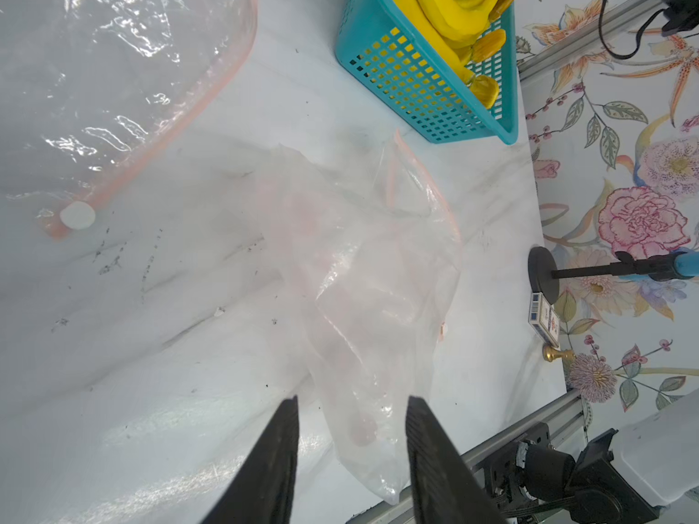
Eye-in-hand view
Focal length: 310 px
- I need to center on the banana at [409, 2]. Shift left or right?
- right
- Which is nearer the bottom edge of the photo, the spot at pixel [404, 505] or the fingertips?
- the spot at pixel [404, 505]
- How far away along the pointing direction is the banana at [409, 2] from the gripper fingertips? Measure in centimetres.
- 34.4 centimetres
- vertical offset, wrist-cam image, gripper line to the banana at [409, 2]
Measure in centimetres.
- up: 15.4 centimetres
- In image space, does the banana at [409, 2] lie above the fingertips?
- yes
